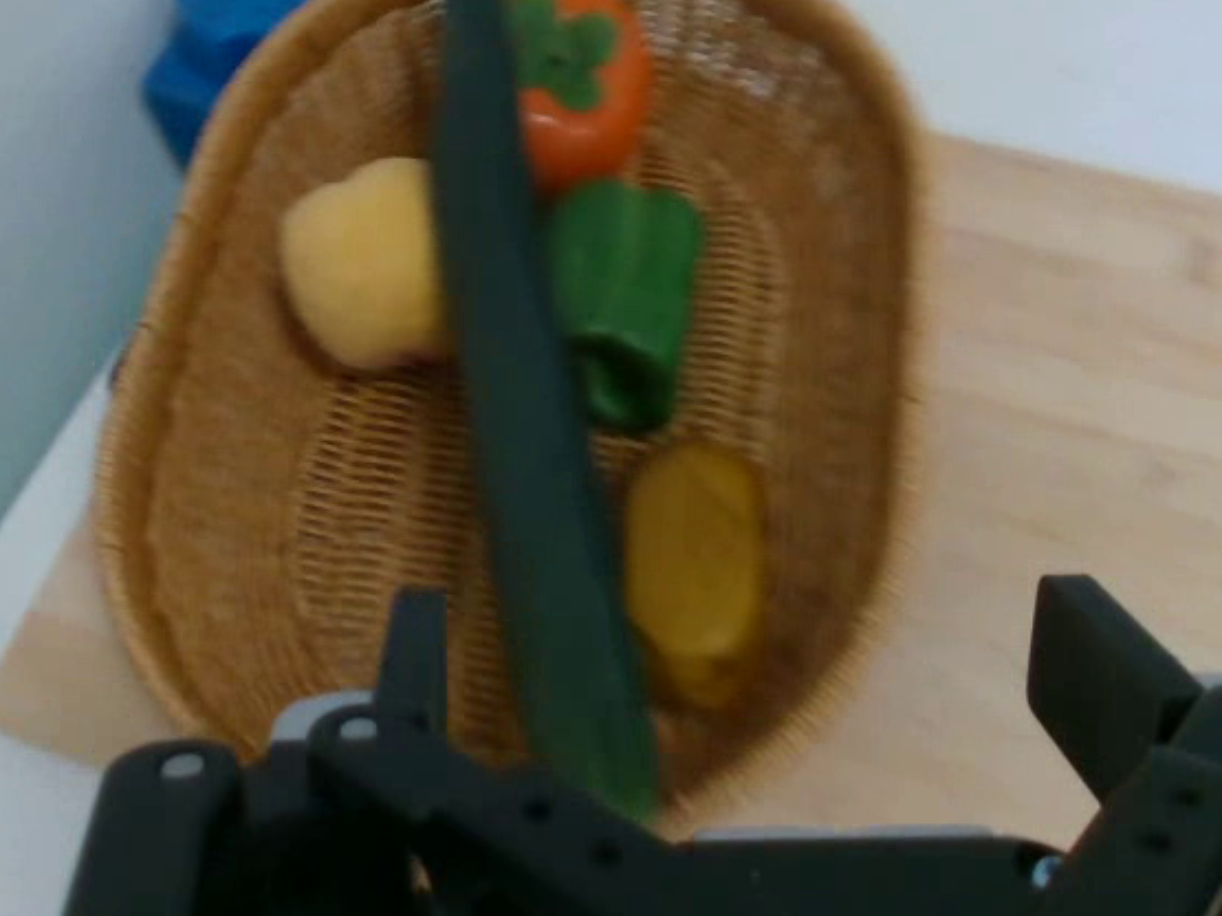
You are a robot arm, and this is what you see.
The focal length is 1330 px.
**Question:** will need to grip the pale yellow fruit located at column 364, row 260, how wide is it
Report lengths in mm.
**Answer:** 56 mm

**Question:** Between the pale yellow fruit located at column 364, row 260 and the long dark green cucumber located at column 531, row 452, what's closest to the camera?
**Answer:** The long dark green cucumber

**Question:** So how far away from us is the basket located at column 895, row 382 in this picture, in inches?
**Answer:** 17.2 in

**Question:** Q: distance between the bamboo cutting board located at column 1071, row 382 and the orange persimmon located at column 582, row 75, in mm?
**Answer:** 217 mm

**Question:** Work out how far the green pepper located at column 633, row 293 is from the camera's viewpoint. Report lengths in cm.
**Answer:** 46.0 cm

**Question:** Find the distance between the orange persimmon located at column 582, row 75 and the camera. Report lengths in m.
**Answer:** 0.503 m

